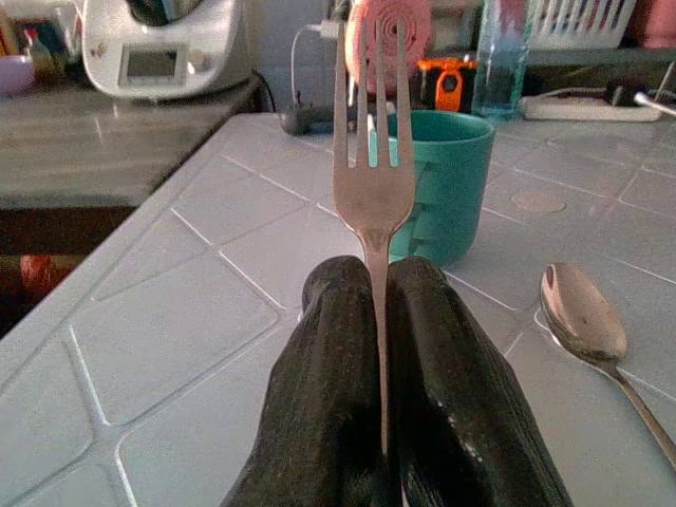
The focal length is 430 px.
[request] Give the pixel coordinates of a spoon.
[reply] x=583, y=313
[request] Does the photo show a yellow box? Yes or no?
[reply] no
